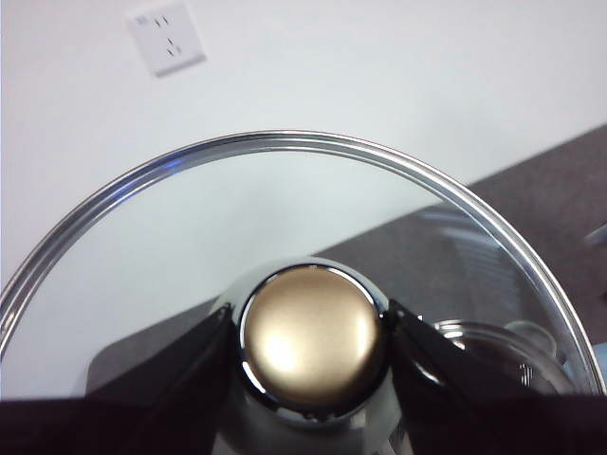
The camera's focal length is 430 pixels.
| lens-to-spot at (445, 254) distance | 720 mm |
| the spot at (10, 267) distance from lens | 810 mm |
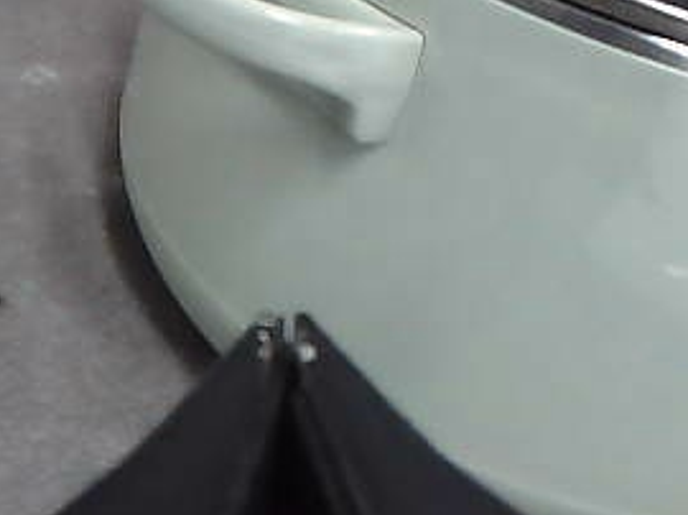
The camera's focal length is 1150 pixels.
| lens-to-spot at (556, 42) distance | 197 mm |
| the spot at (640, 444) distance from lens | 237 mm |
